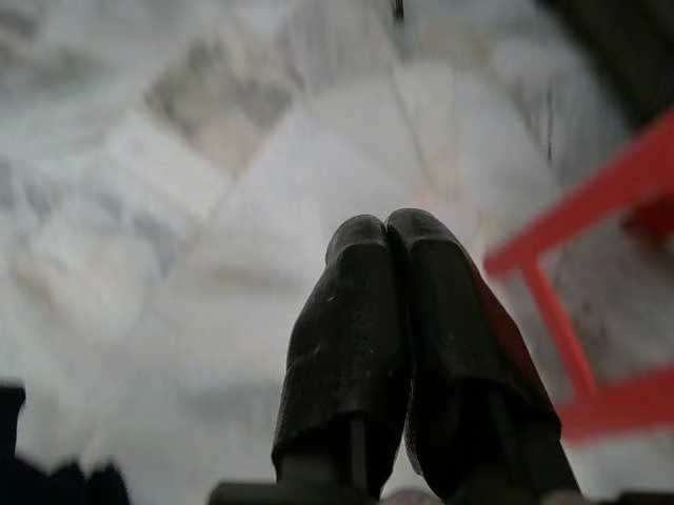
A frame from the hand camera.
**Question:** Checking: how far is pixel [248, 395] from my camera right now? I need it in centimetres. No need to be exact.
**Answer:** 66 cm.

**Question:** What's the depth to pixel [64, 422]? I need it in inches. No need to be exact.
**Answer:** 25 in.

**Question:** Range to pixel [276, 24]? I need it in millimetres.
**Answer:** 927 mm.

